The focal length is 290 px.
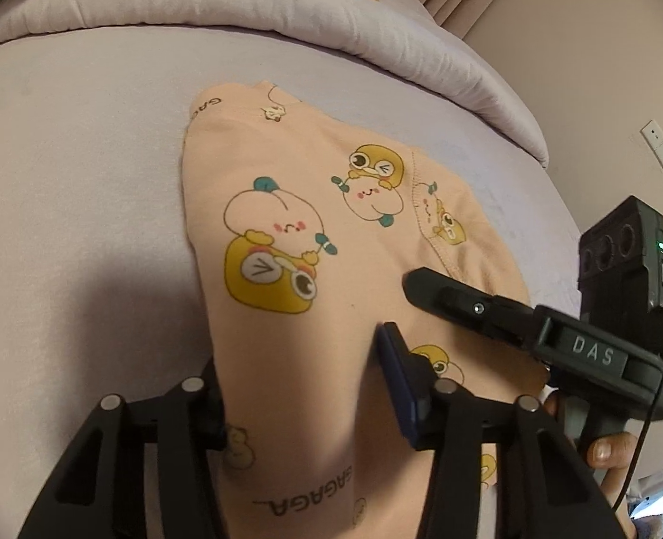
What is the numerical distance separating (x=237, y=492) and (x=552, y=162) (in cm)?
128.4

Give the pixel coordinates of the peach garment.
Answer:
[303, 278]

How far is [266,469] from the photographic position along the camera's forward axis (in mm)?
69

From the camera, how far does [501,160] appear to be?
1.227 feet

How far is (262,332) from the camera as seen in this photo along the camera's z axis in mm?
86

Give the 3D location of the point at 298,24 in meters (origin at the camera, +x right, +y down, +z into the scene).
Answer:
(-0.035, -0.270, 0.236)

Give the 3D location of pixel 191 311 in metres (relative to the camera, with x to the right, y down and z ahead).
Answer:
(-0.054, 0.017, 0.104)

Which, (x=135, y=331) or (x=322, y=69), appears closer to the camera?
(x=135, y=331)

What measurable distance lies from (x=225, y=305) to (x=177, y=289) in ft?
0.099

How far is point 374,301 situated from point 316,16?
313 mm

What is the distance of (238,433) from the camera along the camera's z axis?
0.071 metres

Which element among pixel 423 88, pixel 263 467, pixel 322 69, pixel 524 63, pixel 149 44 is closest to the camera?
pixel 263 467

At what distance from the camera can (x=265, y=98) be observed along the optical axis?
0.542 ft

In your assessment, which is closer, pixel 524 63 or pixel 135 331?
pixel 135 331

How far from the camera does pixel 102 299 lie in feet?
0.284

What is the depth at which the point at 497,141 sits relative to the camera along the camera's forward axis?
422 mm

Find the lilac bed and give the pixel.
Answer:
[61,193]

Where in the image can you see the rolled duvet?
(238,8)

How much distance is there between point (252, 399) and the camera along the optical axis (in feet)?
0.249

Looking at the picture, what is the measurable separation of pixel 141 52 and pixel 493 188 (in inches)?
15.00
